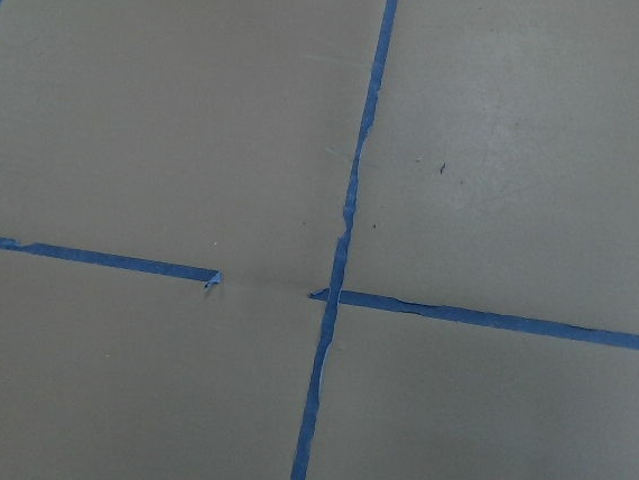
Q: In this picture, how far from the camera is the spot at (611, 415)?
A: 330 millimetres
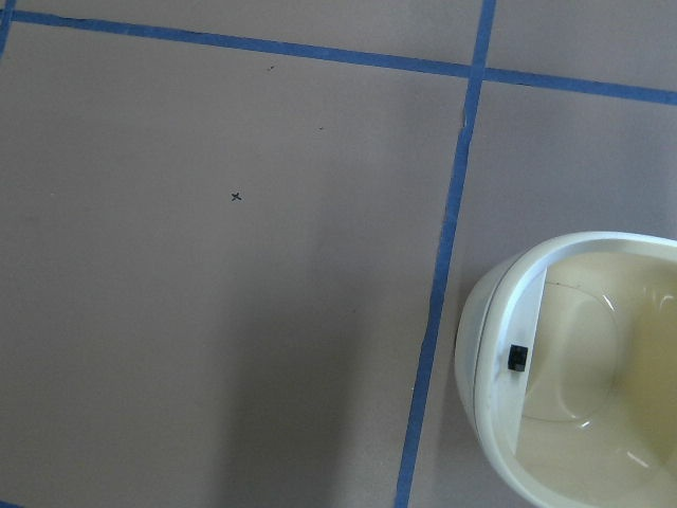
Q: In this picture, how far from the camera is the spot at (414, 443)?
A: 358 millimetres
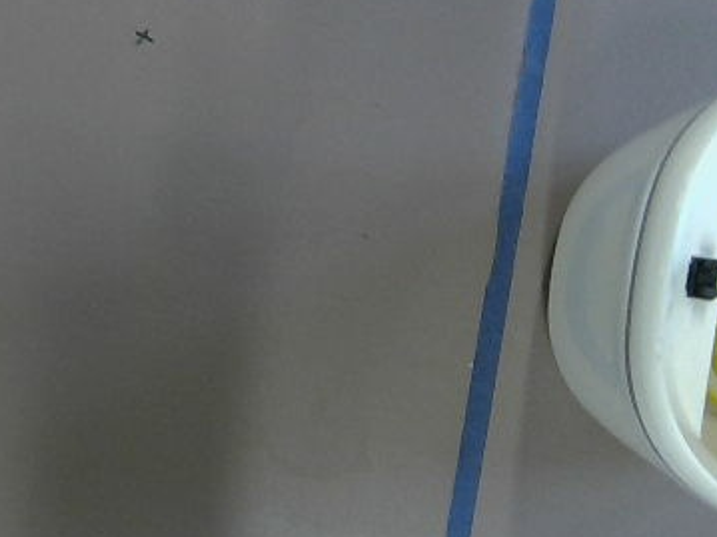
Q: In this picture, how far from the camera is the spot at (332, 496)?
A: 399 millimetres
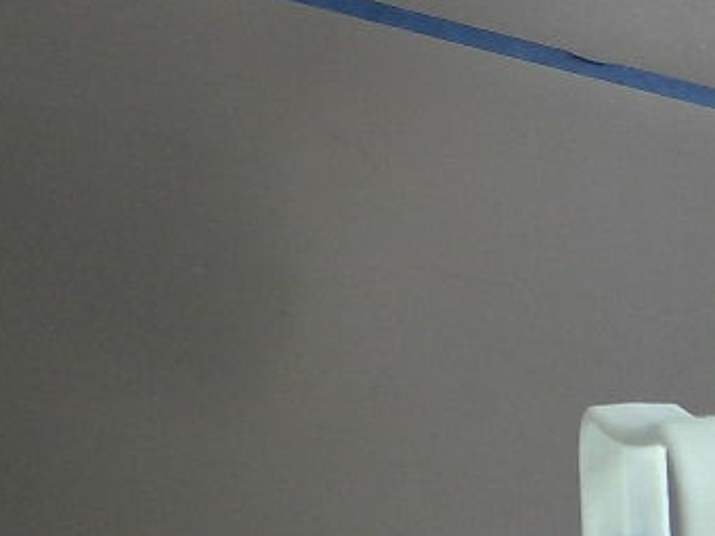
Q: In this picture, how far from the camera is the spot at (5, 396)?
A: 423 millimetres
